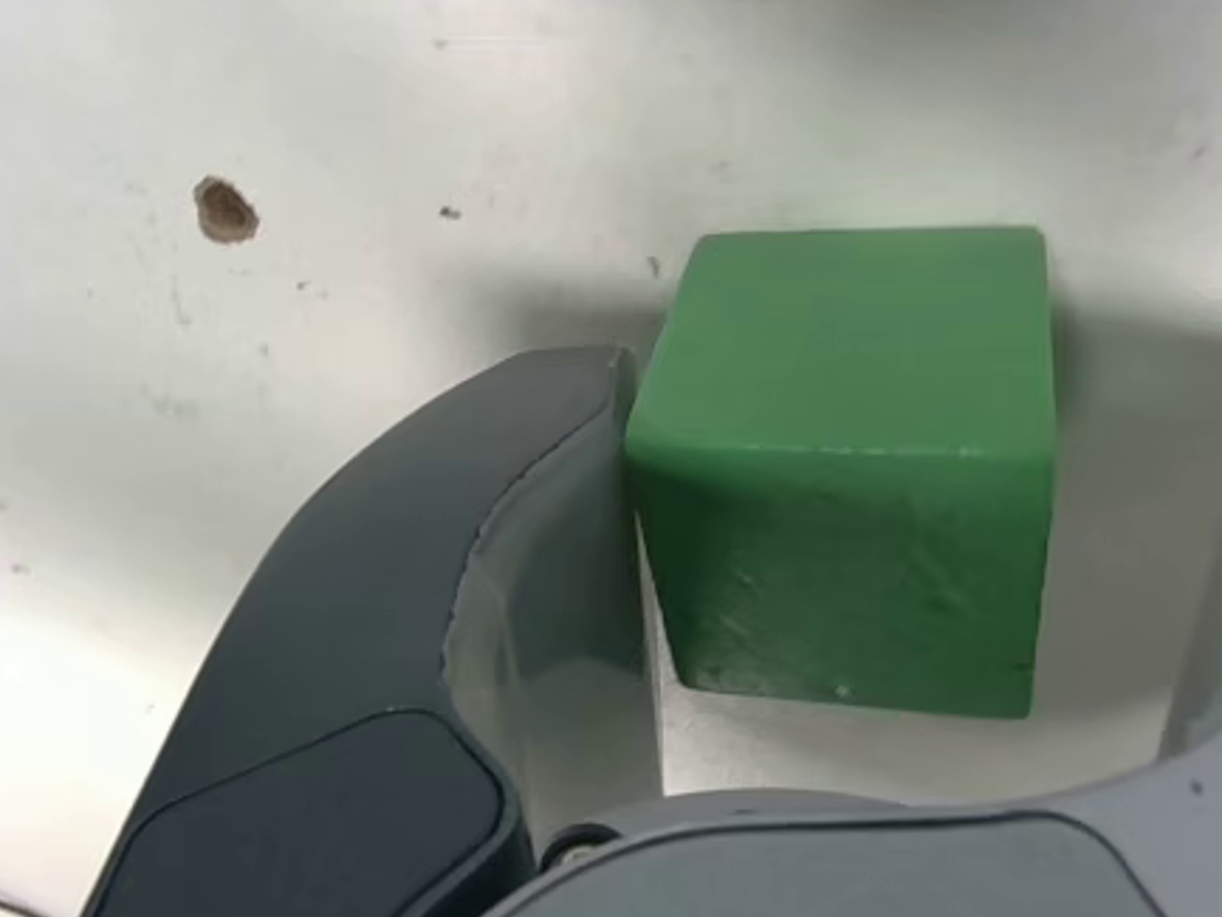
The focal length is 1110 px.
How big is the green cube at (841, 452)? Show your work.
True size: about 5.3 cm
Opposite edges: (841, 232), (841, 701)
Size in the image = 701 - 232 = 469 px
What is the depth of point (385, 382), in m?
0.166
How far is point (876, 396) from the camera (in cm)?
10.4
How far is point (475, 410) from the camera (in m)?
0.106
